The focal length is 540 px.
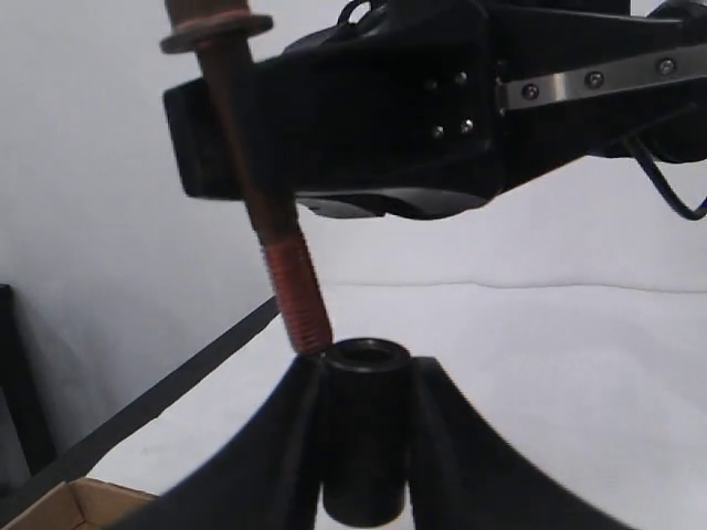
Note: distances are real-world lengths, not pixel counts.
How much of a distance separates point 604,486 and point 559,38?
0.39m

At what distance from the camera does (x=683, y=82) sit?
0.13m

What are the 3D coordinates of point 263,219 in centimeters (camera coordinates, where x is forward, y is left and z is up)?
(10.3, 1.7, 0.4)

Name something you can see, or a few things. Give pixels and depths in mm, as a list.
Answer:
- black sleeve (365,424): 101 mm
- bolt (256,199): 102 mm

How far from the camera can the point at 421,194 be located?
139mm

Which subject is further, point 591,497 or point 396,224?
point 396,224

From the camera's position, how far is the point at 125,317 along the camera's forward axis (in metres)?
1.15

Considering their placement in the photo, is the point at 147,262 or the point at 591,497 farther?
the point at 147,262

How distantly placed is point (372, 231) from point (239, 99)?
77.4 centimetres

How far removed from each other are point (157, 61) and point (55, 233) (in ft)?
1.57

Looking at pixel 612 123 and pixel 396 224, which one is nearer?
pixel 612 123

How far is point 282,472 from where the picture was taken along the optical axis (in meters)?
0.07

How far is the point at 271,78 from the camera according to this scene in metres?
0.10

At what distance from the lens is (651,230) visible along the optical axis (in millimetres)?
710

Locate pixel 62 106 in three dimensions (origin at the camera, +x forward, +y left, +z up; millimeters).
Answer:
(1006, 533, 246)

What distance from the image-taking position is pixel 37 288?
4.057 feet

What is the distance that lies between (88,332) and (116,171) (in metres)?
0.42

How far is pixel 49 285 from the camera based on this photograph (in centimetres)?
121.2
